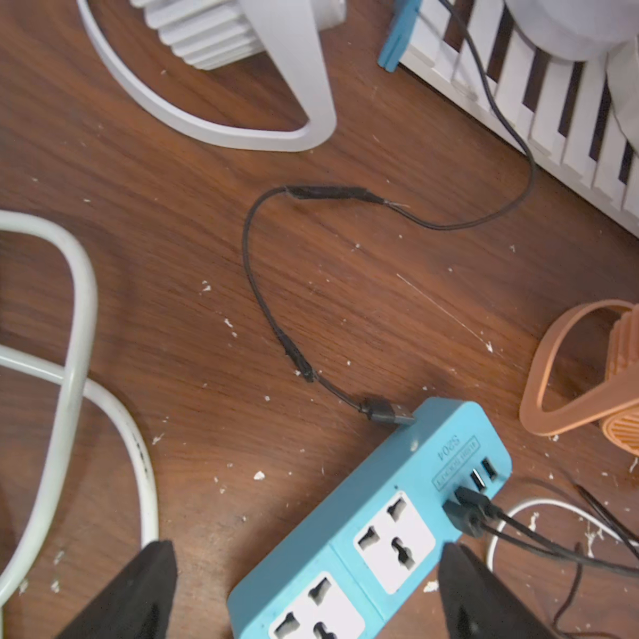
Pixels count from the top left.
Question: Determine the left-right offset of the white fan seen at 213,32 from the fingertips. A rough figure will do. Write numbers in words.
Answer: Left thirty-six millimetres.

Question: To point the jaws dead-on at the power strip seen at 337,578, how much should they move horizontally and vertically in the tool frame? A rough figure will do. Write numbers in words.
Answer: Right sixteen millimetres; down seventy-eight millimetres.

Question: Up or down from the gripper's aim in the wrist cam: how far to the white fan seen at 213,32? A rough figure will do. Write numbers in words.
Answer: Up one hundred twenty-four millimetres.

